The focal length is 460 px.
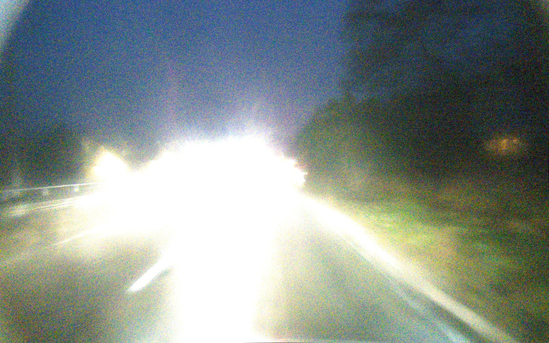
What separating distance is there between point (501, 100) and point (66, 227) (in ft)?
45.0

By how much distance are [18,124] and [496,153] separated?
15.6m

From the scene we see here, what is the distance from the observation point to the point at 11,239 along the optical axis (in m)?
10.5

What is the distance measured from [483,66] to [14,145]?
15.0 m

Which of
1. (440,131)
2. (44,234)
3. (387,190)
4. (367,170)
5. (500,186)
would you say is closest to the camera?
(44,234)

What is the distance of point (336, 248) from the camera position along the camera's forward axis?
8728 mm

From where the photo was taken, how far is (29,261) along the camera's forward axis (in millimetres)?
7935

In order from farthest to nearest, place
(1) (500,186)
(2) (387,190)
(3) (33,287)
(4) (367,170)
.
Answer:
(4) (367,170)
(2) (387,190)
(1) (500,186)
(3) (33,287)

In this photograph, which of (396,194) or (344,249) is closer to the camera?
(344,249)

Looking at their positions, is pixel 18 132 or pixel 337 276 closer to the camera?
pixel 337 276

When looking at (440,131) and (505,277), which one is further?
(440,131)

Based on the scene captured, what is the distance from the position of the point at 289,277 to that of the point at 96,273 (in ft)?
9.46

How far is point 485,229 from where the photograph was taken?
9525mm

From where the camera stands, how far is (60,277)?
6605 millimetres

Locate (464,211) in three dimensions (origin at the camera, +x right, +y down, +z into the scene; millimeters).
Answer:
(5231, 1157, 12996)

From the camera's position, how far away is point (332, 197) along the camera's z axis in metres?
18.0

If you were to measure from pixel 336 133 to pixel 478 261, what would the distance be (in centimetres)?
2342

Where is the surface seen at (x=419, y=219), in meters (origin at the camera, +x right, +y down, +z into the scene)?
(3.26, 1.13, 10.73)

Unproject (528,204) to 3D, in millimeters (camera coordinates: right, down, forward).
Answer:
(6420, 869, 11879)

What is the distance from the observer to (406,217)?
11912 mm

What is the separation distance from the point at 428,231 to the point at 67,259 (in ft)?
22.2

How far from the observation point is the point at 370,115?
29340mm

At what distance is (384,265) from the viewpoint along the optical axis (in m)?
7.26
